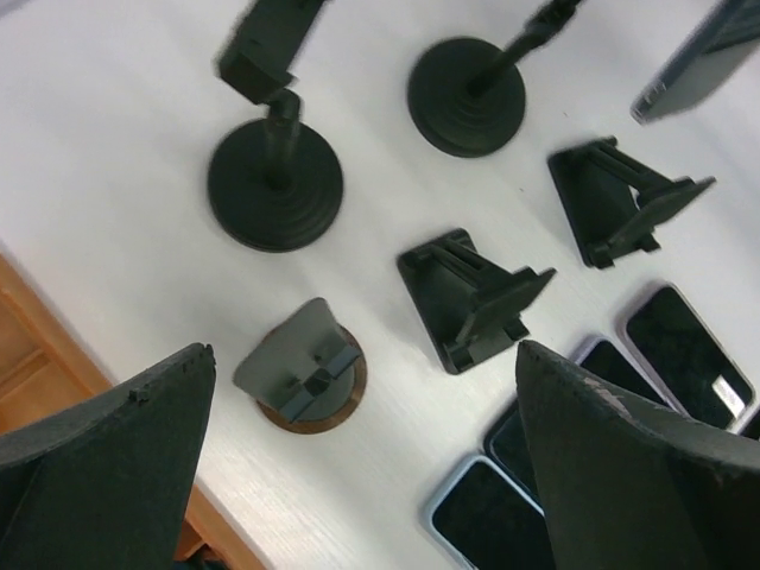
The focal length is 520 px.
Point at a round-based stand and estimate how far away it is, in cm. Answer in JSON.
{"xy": [468, 125], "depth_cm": 45.4}
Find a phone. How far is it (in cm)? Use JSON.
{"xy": [671, 343], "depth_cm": 47.7}
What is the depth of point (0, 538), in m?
0.062
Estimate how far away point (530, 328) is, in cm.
46.0
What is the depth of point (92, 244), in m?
0.395
